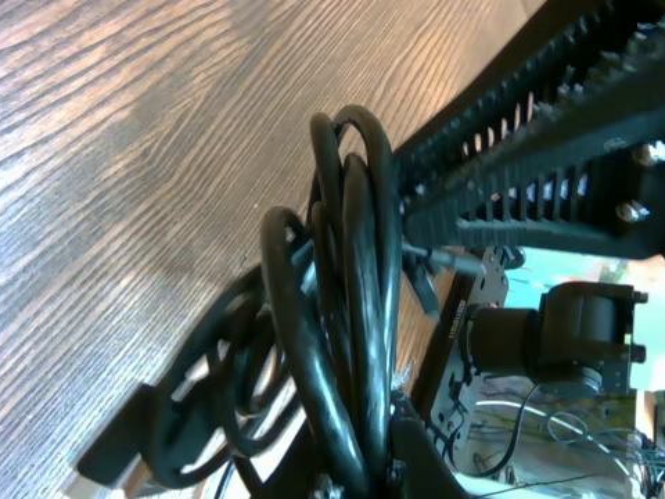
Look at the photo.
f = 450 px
Query: Of the two, pixel [527, 203] and pixel [18, 248], which one is farther back? Use a full sentence.
Result: Between pixel [527, 203] and pixel [18, 248], the more distant from the lens is pixel [18, 248].
Query: depth from camera for pixel [511, 151]
Measure in cm. Round it. Use a full sentence.
Result: The image puts pixel [511, 151] at a depth of 11 cm.
Query: Can you tell how far pixel [585, 392] is from the camera? Measure in cm. Round it. Use a full sentence.
Result: Pixel [585, 392] has a depth from the camera of 32 cm.
